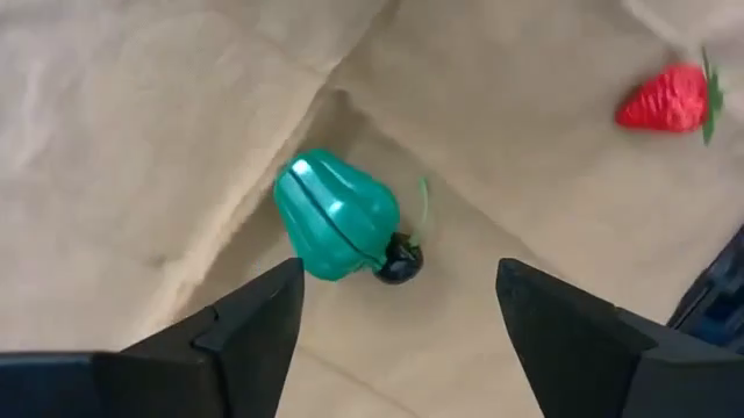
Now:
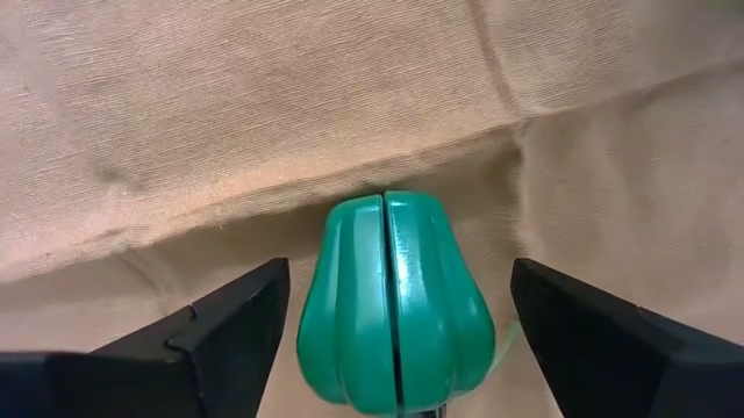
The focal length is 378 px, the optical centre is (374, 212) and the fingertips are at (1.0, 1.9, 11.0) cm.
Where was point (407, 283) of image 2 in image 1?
[331, 207]
